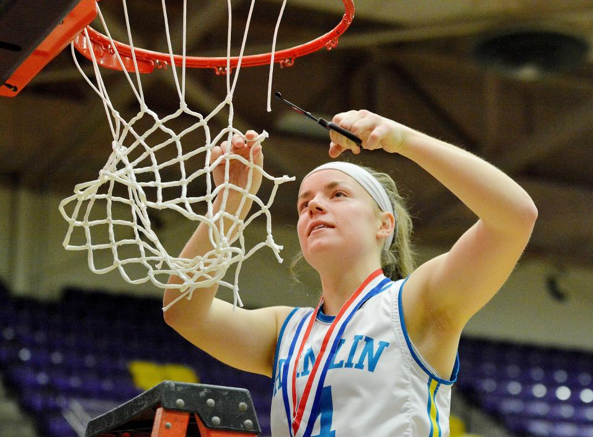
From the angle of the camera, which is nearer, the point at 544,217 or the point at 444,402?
the point at 444,402

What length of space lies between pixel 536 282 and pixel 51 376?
24.2 ft

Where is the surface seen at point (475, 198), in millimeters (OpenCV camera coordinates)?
(446, -49, 2180)

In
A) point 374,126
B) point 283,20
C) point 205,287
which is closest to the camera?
point 374,126

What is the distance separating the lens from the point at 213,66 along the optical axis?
9.23 ft

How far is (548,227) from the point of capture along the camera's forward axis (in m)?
11.9

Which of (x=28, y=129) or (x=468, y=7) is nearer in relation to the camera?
(x=468, y=7)

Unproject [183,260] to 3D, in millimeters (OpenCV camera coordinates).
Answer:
(-309, 116, 2397)

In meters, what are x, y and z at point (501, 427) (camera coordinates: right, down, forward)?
(2.15, 2.19, 9.16)

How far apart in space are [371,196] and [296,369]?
0.59m

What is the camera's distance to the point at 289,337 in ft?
8.70

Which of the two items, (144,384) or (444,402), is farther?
(144,384)

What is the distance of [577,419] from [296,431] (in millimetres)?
7954

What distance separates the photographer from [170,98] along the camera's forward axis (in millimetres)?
9796

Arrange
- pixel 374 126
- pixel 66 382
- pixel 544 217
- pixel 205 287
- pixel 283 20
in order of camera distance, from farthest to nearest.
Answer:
pixel 544 217 → pixel 283 20 → pixel 66 382 → pixel 205 287 → pixel 374 126

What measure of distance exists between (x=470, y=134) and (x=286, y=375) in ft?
27.4

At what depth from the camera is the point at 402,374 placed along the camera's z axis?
2.28 metres

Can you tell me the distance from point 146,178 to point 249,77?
1.87 metres

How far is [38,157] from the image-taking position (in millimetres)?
10008

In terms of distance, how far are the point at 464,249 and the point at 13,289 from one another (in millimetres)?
8767

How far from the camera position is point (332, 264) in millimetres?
2555

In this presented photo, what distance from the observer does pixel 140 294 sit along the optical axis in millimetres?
10852

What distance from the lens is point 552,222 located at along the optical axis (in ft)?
38.3
